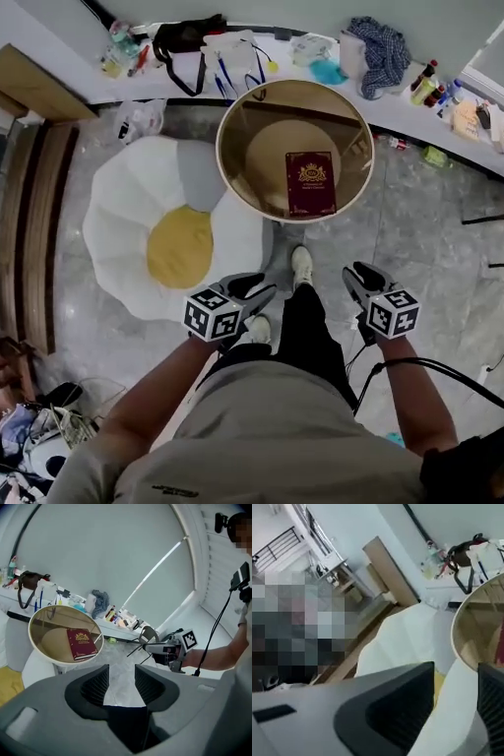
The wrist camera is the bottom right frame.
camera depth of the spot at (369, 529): 1.6 metres.
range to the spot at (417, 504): 1.1 metres.
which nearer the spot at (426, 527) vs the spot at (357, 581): The spot at (426, 527).
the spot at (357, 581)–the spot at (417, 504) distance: 1.6 metres.
